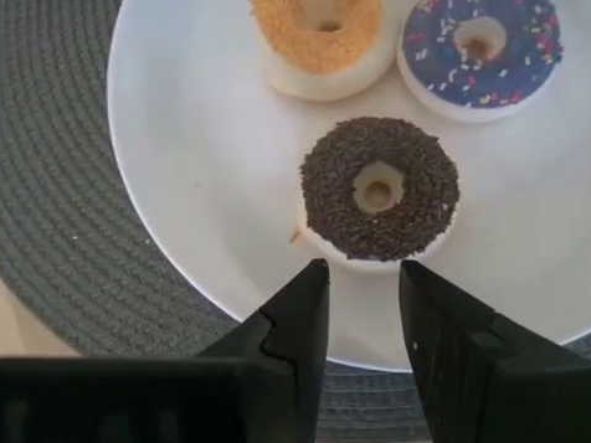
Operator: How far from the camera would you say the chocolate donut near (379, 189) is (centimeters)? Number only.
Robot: 11.3
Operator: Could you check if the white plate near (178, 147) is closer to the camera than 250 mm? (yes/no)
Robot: yes
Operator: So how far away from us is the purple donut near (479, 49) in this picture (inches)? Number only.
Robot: 4.7
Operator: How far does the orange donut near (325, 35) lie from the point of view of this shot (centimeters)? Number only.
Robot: 12.5
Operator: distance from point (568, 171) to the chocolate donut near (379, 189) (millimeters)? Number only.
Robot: 64
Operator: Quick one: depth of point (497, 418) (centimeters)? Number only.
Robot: 5.8
